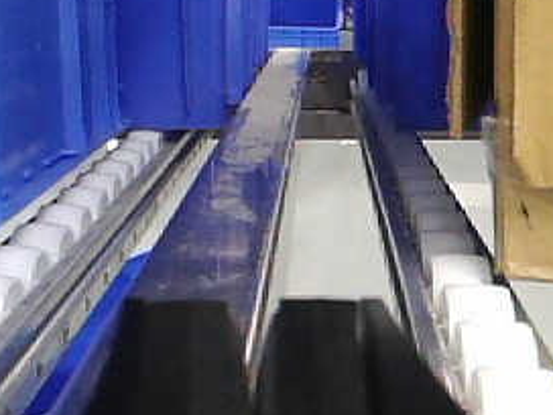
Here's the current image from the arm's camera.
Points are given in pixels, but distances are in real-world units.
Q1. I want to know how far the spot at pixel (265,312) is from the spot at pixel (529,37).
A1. 12.8cm

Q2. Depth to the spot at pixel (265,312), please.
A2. 34.7cm

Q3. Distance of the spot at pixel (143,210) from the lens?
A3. 55.8cm

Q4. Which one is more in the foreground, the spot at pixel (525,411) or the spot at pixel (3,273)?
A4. the spot at pixel (525,411)

